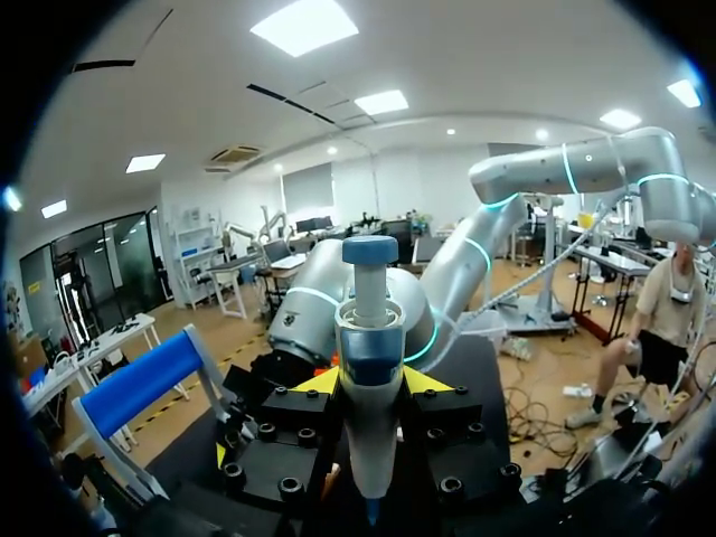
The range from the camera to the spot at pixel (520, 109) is 2.28 m.
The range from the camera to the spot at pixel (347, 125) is 3.25 m.
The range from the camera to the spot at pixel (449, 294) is 0.36 m.
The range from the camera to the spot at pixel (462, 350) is 0.63 m.
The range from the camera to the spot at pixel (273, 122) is 2.53 m.
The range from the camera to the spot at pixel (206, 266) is 4.00 m.
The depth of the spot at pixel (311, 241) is 5.32 m.
